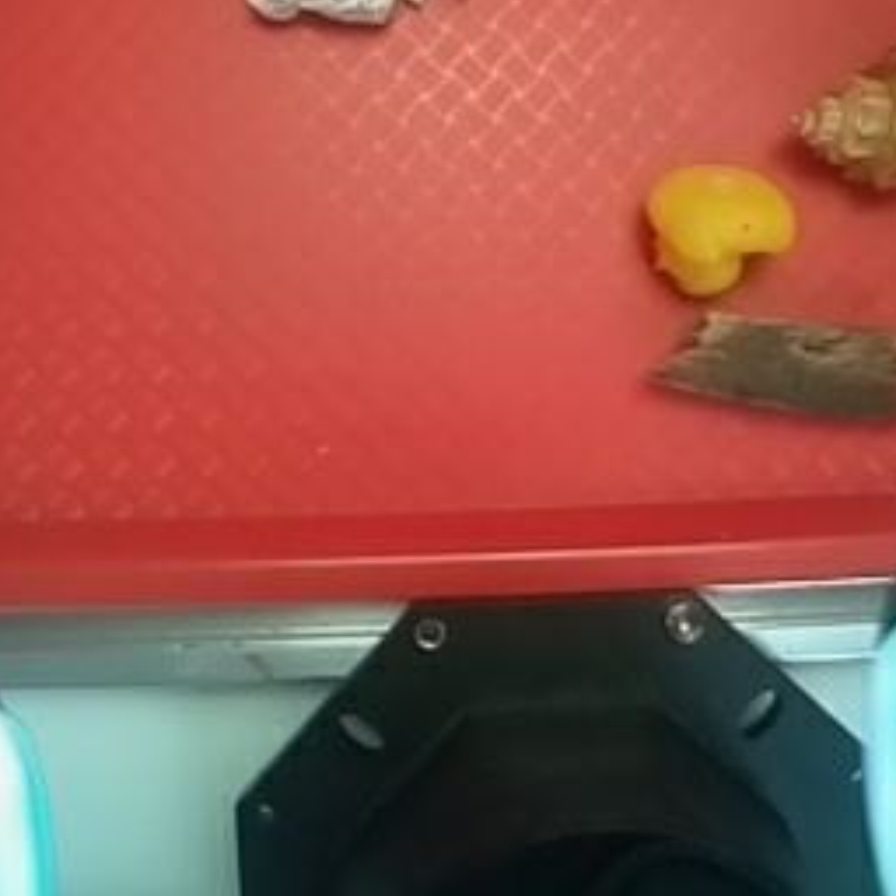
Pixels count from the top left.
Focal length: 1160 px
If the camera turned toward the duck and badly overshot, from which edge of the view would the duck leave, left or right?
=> Left.
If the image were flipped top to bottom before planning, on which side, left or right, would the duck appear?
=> Right.
